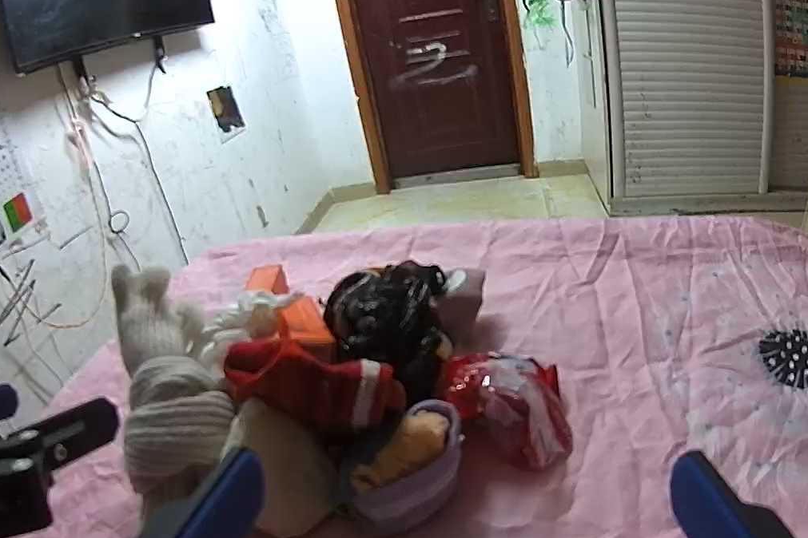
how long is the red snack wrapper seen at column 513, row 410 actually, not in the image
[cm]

About 6.5 cm.

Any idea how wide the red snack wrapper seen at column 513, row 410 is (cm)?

Somewhere near 4.0 cm.

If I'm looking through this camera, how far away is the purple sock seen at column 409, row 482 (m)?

Its depth is about 0.177 m.

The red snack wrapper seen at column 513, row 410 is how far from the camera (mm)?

Roughly 203 mm from the viewpoint.

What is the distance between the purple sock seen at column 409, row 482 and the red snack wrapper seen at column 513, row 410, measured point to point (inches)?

They're about 2.1 in apart.

